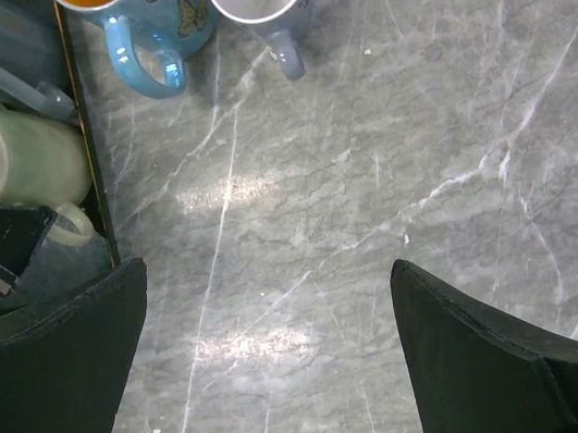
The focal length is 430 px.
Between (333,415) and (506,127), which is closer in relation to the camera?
(506,127)

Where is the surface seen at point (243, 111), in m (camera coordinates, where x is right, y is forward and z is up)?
(-0.039, 0.365, 0.090)

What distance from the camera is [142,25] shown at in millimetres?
290

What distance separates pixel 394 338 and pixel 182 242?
20.1 cm

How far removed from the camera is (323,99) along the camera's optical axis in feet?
1.153

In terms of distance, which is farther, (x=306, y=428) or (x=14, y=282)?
(x=306, y=428)

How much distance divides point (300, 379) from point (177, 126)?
0.805 feet

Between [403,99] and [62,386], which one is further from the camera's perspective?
[403,99]

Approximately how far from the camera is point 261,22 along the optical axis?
27.0 cm

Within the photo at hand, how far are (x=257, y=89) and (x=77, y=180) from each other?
17.5cm

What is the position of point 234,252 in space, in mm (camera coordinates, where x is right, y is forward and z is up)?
(-48, 374, -32)

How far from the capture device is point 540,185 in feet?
1.063

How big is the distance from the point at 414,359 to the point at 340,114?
257 millimetres

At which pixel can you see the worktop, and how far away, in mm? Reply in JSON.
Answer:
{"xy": [384, 155], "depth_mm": 345}

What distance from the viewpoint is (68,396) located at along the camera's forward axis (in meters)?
0.095

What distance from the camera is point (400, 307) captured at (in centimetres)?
14.1

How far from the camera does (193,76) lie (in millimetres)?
372

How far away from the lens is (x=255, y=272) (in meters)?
0.371
